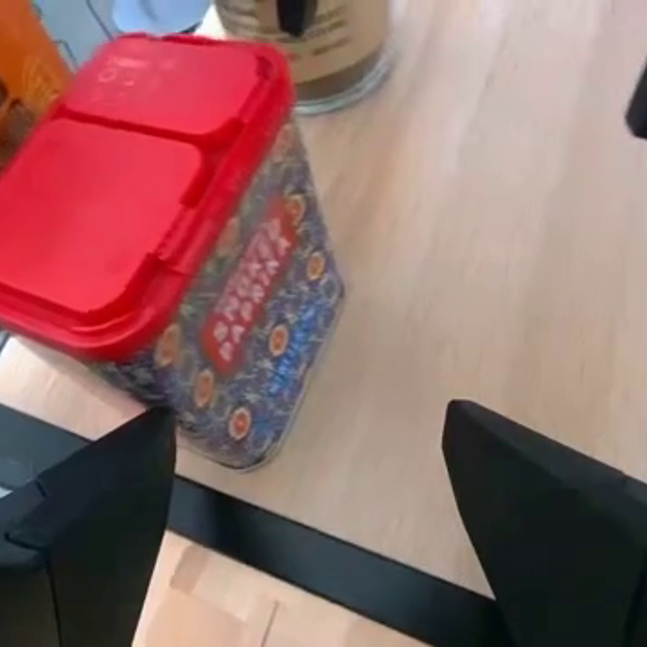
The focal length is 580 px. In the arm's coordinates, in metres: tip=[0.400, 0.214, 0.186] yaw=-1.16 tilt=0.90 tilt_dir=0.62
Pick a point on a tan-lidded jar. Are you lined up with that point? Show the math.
Tan-lidded jar: pixel (338, 54)
Spot straight below the gripper: (348, 485)
Offset right in the image ≈ 0.009 m
Offset up in the image ≈ 0.126 m
Image right, in the arm's axes = (cos(yaw), sin(yaw)) = (cos(-1.16), sin(-1.16)) = (0.399, -0.917)
Image up, in the arm's axes = (-sin(yaw), cos(yaw)) = (0.917, 0.399)
Move = offset right × image right + offset up × image up = 0.009 × (0.399, -0.917) + 0.126 × (0.917, 0.399) = (0.119, 0.042) m
New position = tip + move = (0.400, 0.214) + (0.119, 0.042) = (0.519, 0.256) m
Length of the move = √(0.119² + 0.042²) = 0.126 m
Lined up (within 0.02 m)? 0.126 ≥ 0.02, so no
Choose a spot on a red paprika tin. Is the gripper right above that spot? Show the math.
Red paprika tin: pixel (139, 252)
Spot straight below the gripper: (348, 485)
Offset right in the image ≈ -0.019 m
Offset up in the image ≈ 0.014 m
Image right, in the arm's axes = (cos(yaw), sin(yaw)) = (cos(-1.16), sin(-1.16)) = (0.399, -0.917)
Image up, in the arm's axes = (-sin(yaw), cos(yaw)) = (0.917, 0.399)
Move = offset right × image right + offset up × image up = -0.019 × (0.399, -0.917) + 0.014 × (0.917, 0.399) = (0.005, 0.023) m
New position = tip + move = (0.400, 0.214) + (0.005, 0.023) = (0.405, 0.237) m
Length of the move = √(0.005² + 0.023²) = 0.024 m
Lined up (within 0.02 m)? 0.024 ≥ 0.02, so no
